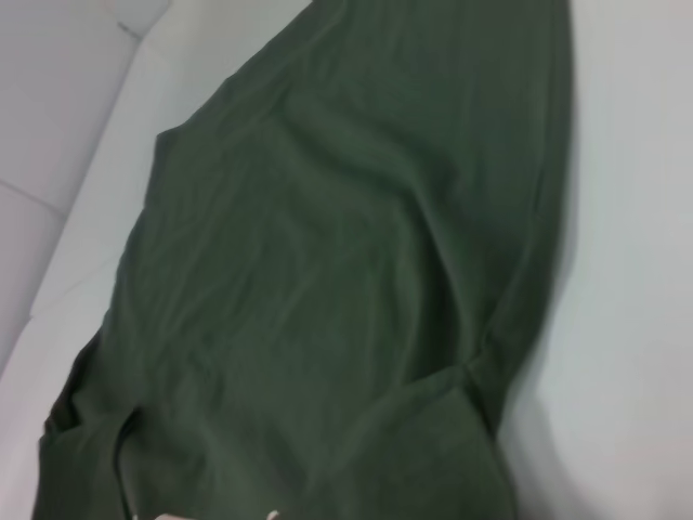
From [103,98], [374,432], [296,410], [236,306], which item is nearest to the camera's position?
[374,432]

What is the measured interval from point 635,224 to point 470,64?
16.6 centimetres

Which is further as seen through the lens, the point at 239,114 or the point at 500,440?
the point at 239,114

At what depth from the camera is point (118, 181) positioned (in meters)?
0.88

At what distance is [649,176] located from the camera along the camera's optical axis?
250mm

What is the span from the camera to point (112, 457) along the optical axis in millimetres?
437

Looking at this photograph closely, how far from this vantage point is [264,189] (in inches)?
19.82

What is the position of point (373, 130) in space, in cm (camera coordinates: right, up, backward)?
(1.3, 8.4, -41.6)

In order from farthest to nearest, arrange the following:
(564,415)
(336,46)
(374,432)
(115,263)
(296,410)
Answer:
1. (115,263)
2. (336,46)
3. (296,410)
4. (374,432)
5. (564,415)

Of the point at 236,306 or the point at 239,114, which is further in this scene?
the point at 239,114

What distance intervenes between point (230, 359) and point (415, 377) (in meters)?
0.18

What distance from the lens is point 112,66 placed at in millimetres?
1172

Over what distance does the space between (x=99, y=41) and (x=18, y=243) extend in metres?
0.40

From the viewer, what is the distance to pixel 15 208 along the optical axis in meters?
1.00

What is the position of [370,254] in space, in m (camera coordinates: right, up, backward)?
(0.010, 0.005, -0.355)

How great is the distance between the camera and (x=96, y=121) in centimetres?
112.8

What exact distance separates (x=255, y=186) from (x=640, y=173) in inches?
12.86

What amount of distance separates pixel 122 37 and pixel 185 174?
672 mm

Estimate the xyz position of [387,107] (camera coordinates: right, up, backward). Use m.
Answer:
(0.022, 0.099, -0.419)

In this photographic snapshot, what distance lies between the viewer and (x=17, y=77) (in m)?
1.05

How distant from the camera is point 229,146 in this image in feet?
1.98

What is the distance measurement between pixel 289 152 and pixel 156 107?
0.49m
